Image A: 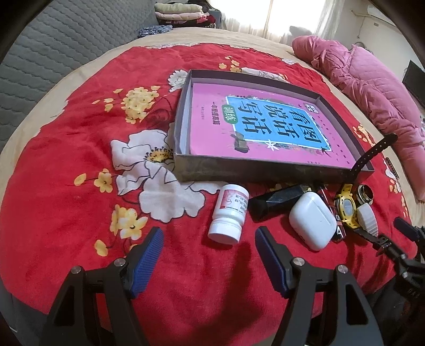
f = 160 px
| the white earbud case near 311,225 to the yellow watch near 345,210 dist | 83 millimeters |
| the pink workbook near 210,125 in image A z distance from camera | 203 millimeters |
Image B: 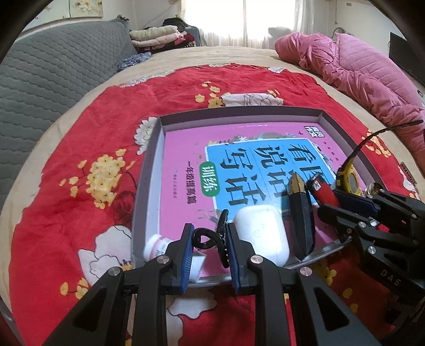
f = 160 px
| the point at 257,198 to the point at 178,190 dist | 86 millimeters |
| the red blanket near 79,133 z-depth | 278 millimeters |
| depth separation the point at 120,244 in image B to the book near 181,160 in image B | 69 millimeters |
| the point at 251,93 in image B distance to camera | 325 millimeters |
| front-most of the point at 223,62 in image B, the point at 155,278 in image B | The point at 155,278 in image B |
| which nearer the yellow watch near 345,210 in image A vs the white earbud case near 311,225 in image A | The white earbud case |
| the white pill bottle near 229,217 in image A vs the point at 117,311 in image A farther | The white pill bottle near 229,217 in image A |
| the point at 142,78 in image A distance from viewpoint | 269 millimeters |
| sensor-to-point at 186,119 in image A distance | 196 millimeters |
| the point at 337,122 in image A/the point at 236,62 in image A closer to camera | The point at 337,122 in image A |
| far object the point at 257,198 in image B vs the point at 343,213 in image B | The point at 257,198 in image B |
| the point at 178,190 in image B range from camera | 177 millimeters |
